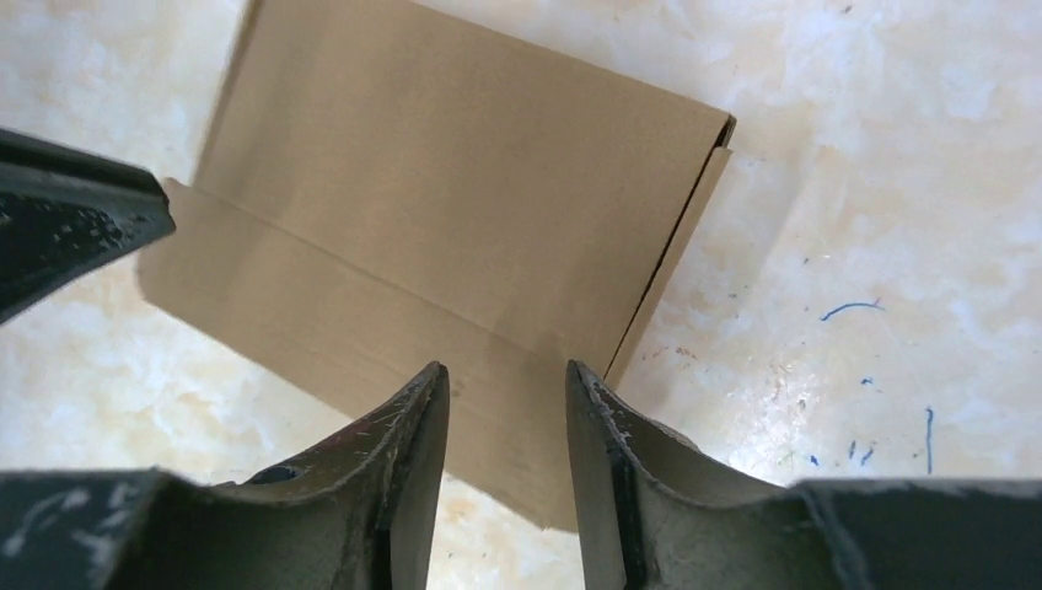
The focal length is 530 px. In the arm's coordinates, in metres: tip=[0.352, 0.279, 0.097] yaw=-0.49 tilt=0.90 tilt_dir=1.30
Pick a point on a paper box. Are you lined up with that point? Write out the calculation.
Paper box: at (455, 209)
Spot straight below the gripper: (527, 362)
Gap right in the image: about -0.024 m
Gap up in the image: about 0.049 m
Image right, in the arm's axes = (cos(yaw), sin(yaw)) = (cos(-0.49), sin(-0.49)) = (0.882, -0.471)
Image up, in the arm's axes = (-sin(yaw), cos(yaw)) = (0.471, 0.882)
Move = gap right * image right + gap up * image up = -0.024 * (0.882, -0.471) + 0.049 * (0.471, 0.882) = (0.002, 0.055) m
Target = tip + move = (0.352, 0.279) + (0.002, 0.055) = (0.354, 0.334) m
Length of the move = sqrt(0.002^2 + 0.055^2) = 0.055 m
Lined up (within 0.02 m)? 0.055 >= 0.02, so no
